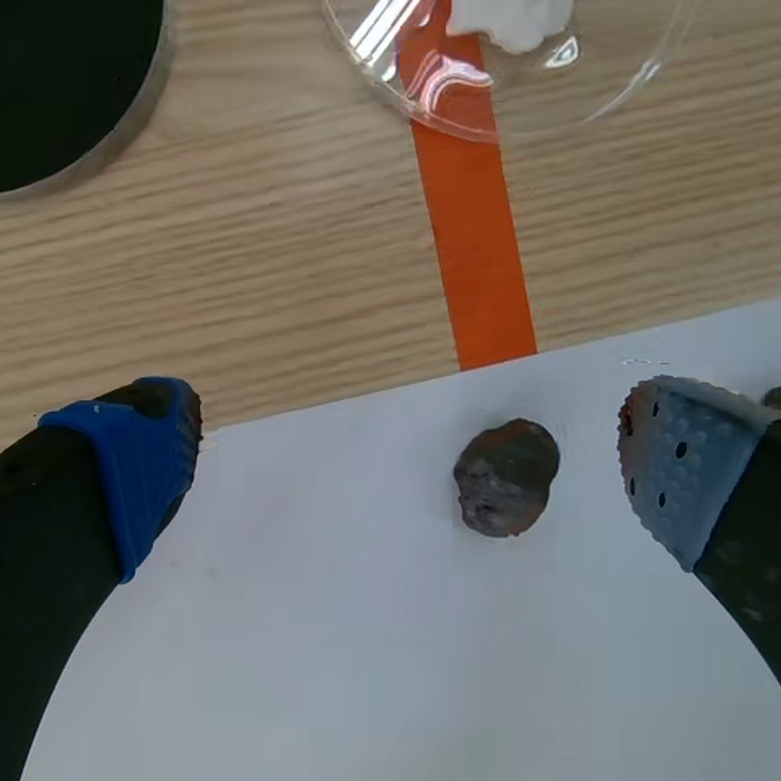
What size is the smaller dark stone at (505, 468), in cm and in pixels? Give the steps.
Actual size ≈ 3.0 cm
Edge pixels: (485, 534), (521, 420)
Size in pixels = √((521 - 485)² + (534 - 420)²) = 120 px
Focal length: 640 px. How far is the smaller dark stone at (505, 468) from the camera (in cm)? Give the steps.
Depth = focal length × actual size / size in pixels = 640 × 3.0 / 120 = 16.0 cm
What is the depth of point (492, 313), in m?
0.16
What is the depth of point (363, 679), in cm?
17.0
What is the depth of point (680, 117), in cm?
16.2
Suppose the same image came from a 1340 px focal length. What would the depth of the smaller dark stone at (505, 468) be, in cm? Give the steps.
Depth = focal length × actual size / size in pixels = 1340 × 3.0 / 120 = 33.5 cm
